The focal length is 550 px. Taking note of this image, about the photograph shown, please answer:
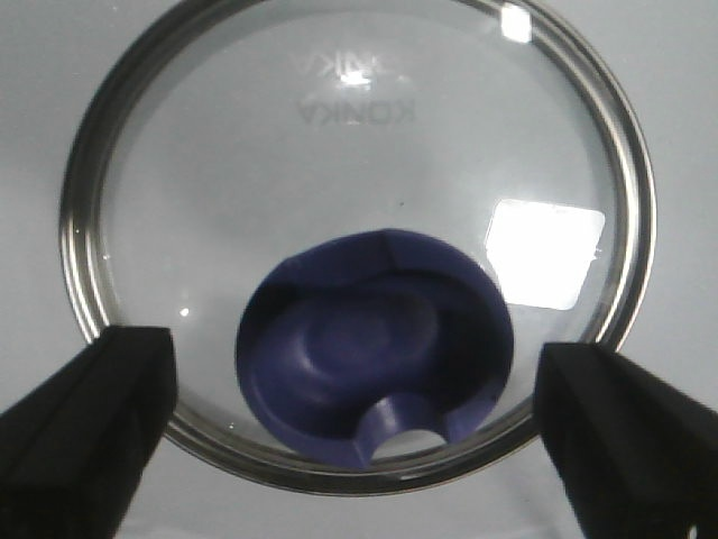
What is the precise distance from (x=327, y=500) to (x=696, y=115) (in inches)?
7.23

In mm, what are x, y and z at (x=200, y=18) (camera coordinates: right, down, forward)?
(-43, -61, 150)

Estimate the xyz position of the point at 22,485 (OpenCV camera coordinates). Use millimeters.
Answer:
(-41, 29, 67)

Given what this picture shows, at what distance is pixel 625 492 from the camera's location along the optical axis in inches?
2.78

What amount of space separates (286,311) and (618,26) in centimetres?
12.2

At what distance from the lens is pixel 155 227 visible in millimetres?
172

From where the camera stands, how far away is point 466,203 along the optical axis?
6.78 inches

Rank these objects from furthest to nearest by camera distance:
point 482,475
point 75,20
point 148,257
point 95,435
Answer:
point 482,475
point 148,257
point 75,20
point 95,435

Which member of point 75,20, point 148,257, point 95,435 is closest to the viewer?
point 95,435

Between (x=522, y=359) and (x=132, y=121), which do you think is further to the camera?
(x=522, y=359)

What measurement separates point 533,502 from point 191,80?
19.7cm

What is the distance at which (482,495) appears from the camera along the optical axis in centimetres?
21.5

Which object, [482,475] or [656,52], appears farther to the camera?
[482,475]

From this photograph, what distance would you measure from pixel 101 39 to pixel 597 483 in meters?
0.157

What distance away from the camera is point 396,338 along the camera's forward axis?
0.431ft

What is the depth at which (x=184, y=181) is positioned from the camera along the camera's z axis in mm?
167

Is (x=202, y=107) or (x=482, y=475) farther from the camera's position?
(x=482, y=475)

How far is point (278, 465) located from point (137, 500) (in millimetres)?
58

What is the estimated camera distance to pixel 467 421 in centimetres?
12.9

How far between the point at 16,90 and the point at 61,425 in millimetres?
119

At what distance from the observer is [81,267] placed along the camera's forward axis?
17.1 centimetres

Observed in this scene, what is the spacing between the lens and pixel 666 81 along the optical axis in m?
0.162

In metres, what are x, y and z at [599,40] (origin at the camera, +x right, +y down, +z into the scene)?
(0.068, -0.058, 0.158)
